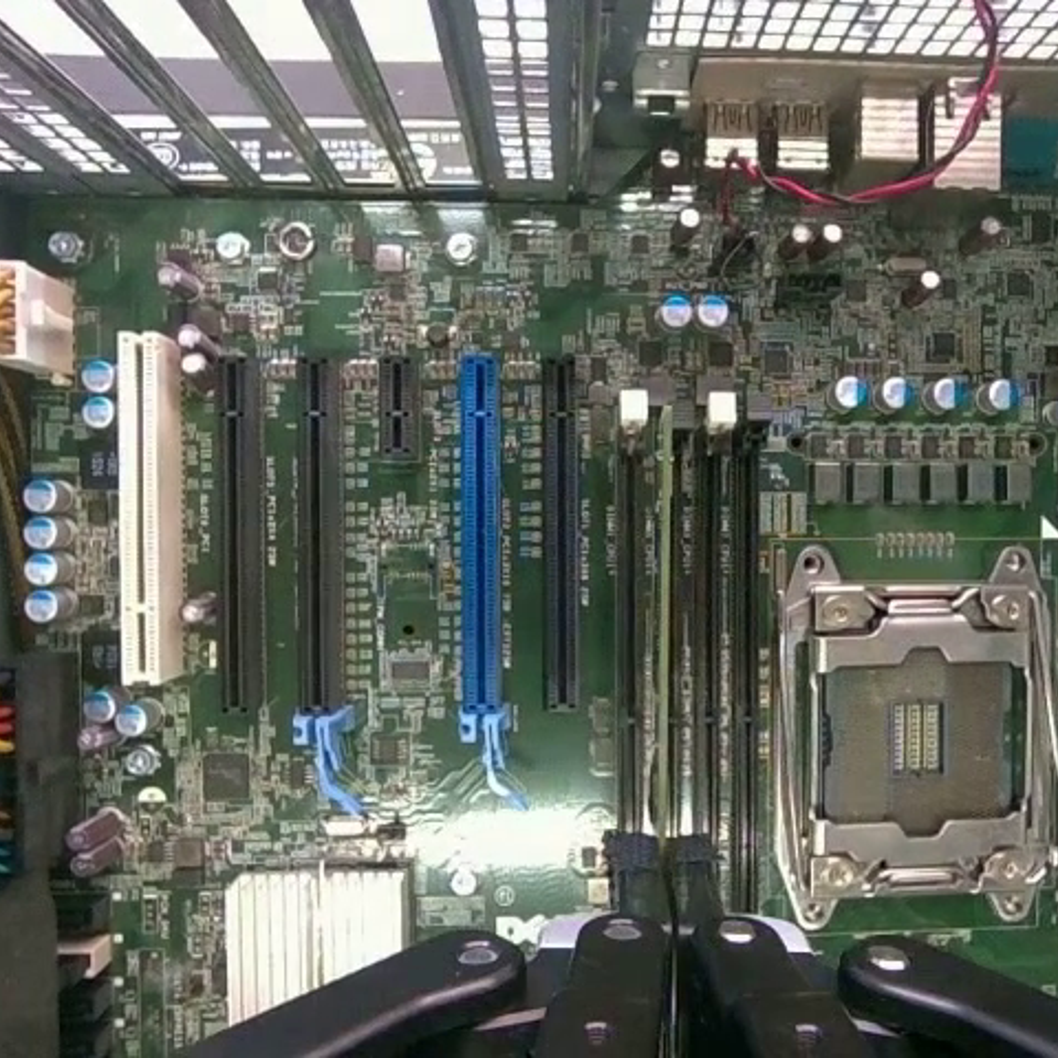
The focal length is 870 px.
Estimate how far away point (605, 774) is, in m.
0.231
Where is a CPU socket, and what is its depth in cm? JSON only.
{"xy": [915, 739], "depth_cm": 23.3}
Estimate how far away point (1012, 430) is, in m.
0.236
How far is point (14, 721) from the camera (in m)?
0.199
